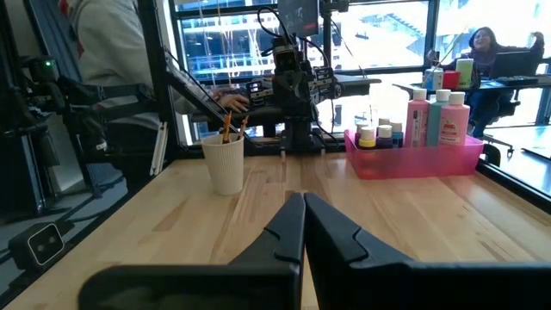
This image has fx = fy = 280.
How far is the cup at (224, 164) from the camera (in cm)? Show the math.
True size ≈ 6.9 cm
Opposite edges: (207, 164), (243, 164)
Size in the image = 243 - 207 = 36 px
Depth = focal length * true size / size in the image = 280 * 6.9 / 36 = 53.7 cm
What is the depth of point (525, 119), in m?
3.534
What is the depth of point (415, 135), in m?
0.641
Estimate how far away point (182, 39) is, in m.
3.510
